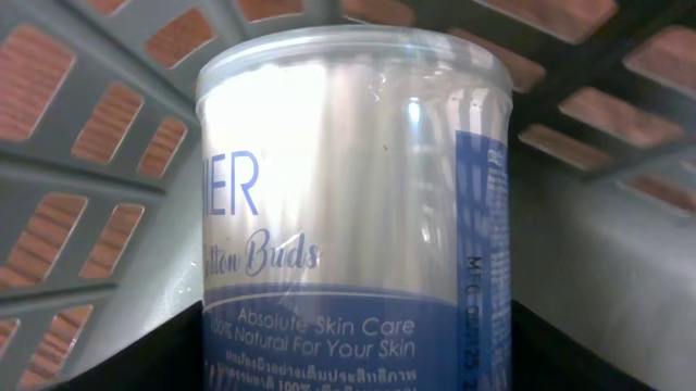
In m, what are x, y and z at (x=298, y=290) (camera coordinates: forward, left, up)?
(0.067, 0.010, -0.018)

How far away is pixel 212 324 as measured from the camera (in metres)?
0.08

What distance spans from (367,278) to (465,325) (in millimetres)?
22

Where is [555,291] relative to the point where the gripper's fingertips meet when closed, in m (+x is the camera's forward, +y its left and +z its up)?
(0.034, -0.076, -0.002)

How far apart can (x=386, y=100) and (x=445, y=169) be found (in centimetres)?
1.8

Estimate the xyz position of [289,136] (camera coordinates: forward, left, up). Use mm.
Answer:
(70, 12, 12)

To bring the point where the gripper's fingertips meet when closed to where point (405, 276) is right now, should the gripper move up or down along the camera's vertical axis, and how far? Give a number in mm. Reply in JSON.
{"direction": "up", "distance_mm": 18}

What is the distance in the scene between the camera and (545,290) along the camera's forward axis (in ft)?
0.42

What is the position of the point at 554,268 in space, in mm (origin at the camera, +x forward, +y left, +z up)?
(130, -75, -27)

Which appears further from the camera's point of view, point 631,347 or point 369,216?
point 631,347

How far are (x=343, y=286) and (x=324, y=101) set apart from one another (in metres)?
0.04

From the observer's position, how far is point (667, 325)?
12.7 centimetres

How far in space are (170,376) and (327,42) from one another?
0.07 metres

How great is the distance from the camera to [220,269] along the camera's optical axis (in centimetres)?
7.5

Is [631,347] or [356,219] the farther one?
[631,347]

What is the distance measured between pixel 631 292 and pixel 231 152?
0.479ft

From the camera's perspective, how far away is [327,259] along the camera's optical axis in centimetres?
6.7

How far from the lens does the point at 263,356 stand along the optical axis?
67mm

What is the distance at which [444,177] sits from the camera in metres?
0.07

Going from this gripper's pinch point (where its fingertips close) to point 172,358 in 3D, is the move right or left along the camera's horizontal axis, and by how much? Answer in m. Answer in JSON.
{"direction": "left", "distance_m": 0.037}

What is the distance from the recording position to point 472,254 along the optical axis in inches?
2.82

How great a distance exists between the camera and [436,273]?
69 millimetres

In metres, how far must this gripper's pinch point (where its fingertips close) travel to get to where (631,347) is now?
0.11

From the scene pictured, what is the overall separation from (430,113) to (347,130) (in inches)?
0.69

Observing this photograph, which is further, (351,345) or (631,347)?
(631,347)
